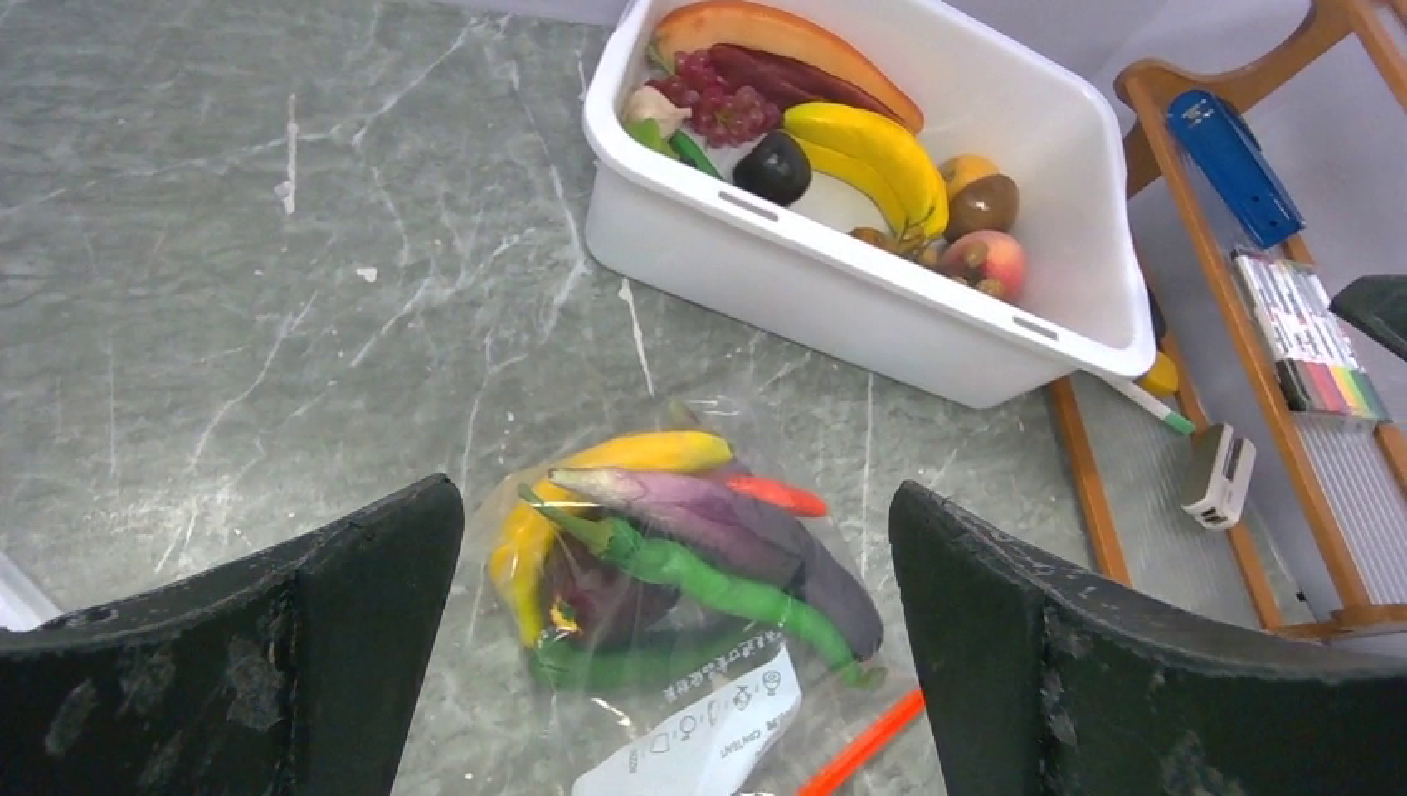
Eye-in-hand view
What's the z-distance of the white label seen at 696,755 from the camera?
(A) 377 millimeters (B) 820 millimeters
(A)
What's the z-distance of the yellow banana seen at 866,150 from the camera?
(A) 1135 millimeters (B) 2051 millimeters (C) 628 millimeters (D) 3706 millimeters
(C)
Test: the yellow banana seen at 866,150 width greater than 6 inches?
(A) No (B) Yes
(A)
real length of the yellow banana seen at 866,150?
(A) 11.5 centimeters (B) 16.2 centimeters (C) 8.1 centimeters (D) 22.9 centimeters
(B)
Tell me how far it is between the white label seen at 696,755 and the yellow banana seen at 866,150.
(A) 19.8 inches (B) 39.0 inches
(A)
